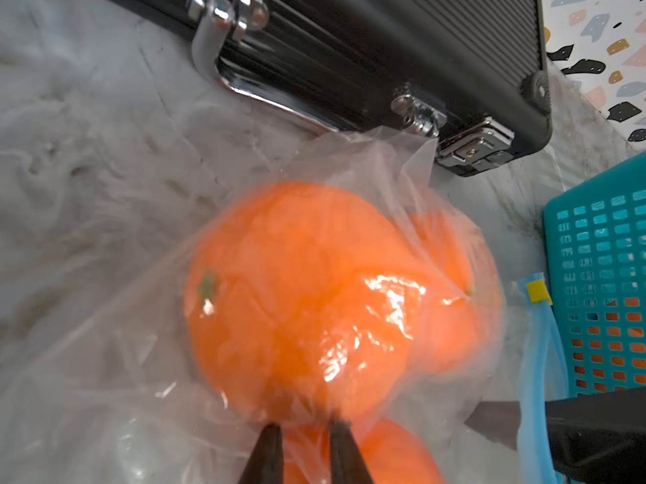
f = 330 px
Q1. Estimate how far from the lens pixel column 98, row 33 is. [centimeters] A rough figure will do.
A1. 12

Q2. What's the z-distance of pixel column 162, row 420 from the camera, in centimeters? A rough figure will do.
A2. 11

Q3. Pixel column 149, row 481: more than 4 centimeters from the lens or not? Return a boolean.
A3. true

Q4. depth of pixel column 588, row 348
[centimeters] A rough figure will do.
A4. 28

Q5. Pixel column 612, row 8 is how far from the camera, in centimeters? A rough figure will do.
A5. 38

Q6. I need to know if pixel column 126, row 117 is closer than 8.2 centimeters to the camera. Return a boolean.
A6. false

